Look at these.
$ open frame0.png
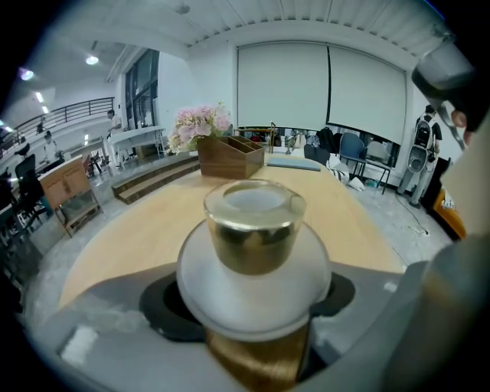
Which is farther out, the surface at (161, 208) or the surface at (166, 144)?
surface at (166, 144)
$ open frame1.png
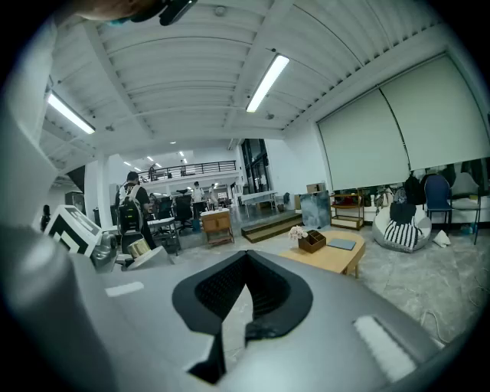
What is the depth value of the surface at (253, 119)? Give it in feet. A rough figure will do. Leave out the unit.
8
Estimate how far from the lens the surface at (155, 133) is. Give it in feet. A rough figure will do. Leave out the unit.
7
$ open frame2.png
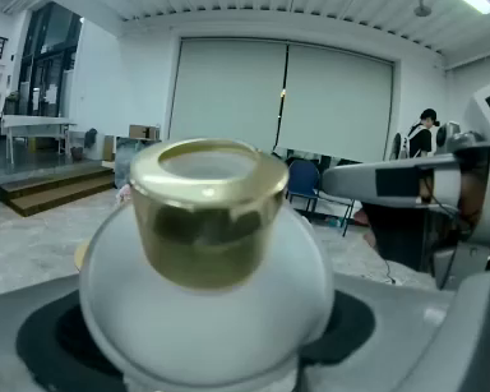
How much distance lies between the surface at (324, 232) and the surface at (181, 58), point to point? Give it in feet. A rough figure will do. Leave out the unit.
11
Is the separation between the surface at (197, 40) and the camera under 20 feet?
yes
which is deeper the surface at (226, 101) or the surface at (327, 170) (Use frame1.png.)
surface at (327, 170)
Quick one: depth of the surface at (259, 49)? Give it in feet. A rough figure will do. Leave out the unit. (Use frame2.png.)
8
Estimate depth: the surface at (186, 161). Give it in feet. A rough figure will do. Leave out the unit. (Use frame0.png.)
7
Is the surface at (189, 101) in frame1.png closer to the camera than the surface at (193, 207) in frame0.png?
no
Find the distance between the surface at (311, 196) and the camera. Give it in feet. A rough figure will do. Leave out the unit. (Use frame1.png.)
8
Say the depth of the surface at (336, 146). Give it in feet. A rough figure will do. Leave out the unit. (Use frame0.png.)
5
